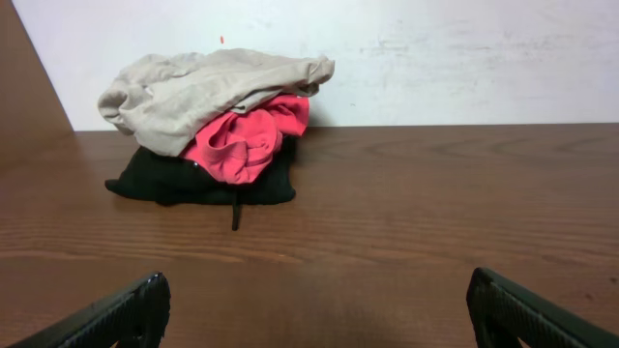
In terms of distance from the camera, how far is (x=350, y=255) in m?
0.329

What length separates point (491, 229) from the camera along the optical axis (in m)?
0.353

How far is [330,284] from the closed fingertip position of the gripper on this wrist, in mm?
216

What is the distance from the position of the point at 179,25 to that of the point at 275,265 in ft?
1.509

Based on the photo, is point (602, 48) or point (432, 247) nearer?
point (432, 247)

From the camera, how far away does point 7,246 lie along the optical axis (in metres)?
0.363

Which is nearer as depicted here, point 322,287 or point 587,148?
point 322,287

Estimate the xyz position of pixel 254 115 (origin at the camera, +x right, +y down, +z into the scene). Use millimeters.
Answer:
(-66, -67, 361)

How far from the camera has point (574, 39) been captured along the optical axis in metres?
0.516

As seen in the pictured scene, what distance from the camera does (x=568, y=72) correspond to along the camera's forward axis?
1.777 feet

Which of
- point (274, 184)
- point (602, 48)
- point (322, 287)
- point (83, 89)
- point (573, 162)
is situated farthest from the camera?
point (83, 89)

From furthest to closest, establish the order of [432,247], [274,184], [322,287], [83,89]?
[83,89] → [274,184] → [432,247] → [322,287]

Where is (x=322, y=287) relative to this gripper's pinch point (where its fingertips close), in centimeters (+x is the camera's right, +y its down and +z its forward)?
(1.0, 7.3, 20.0)

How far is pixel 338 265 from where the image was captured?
318mm

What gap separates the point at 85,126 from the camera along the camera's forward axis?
25.80 inches

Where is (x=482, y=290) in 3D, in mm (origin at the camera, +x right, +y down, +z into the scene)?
(48, 33, 88)

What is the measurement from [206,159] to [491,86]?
511 mm

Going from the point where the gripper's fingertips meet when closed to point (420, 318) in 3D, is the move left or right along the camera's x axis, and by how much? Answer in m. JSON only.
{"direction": "right", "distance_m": 0.092}

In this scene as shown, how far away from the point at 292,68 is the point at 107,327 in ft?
1.205

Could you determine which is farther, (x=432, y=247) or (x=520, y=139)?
(x=520, y=139)

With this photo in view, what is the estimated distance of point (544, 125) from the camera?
0.586 m

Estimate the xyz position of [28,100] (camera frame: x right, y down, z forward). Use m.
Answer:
(-0.525, -0.137, 0.575)

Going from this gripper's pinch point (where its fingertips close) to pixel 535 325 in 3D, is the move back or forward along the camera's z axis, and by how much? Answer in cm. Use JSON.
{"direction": "back", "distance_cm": 2.8}

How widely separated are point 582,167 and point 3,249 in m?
0.761

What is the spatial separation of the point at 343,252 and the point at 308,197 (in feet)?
0.359

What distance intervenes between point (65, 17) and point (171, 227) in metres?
0.465

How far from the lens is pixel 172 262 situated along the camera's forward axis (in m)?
0.330
